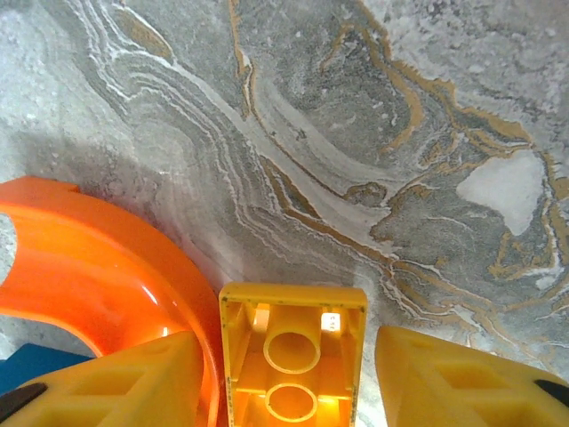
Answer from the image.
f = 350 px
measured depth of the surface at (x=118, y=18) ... 3.1 in
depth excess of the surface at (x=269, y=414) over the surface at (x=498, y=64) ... 0.8 in
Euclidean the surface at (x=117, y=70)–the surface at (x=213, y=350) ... 2.9 in
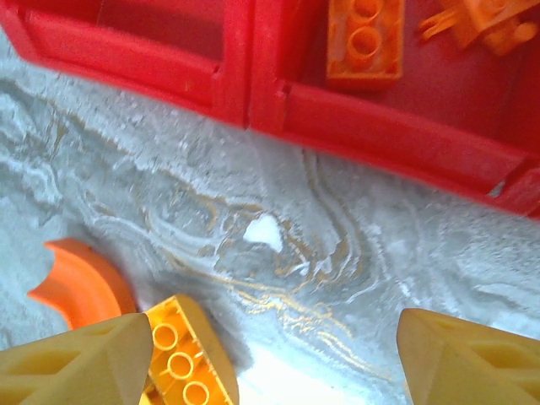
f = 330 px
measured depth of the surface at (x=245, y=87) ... 5.0 in
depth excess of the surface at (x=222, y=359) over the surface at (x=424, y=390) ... 3.5 in
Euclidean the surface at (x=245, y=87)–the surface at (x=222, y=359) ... 5.2 in
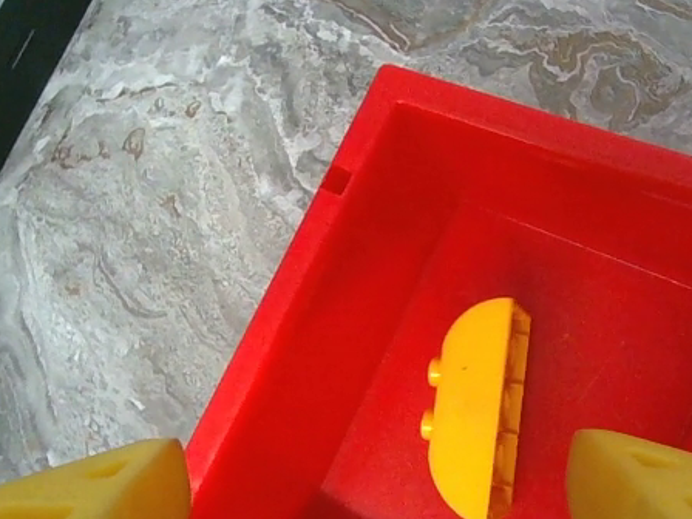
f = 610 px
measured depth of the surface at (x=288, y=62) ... 10.7 in
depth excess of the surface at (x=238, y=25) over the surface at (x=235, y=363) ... 5.2 in
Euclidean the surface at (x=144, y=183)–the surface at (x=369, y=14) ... 5.1 in
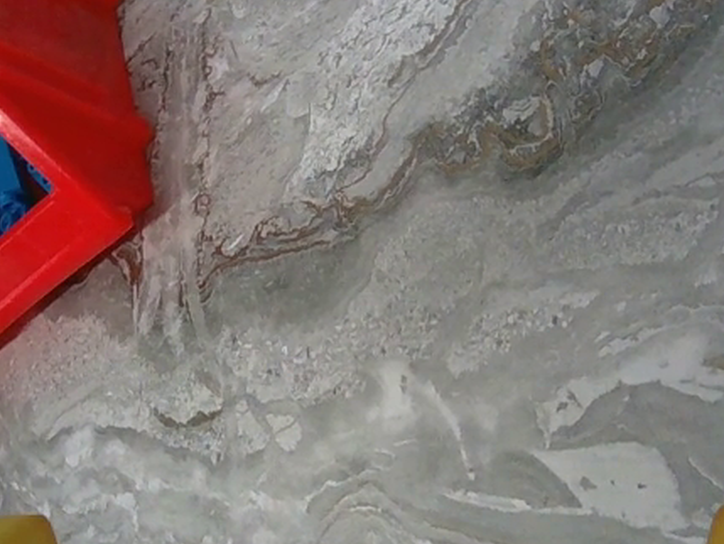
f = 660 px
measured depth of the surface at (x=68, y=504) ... 11.5 in
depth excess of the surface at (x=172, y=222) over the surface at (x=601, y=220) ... 4.3 in
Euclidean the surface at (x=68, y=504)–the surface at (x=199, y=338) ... 4.2 in
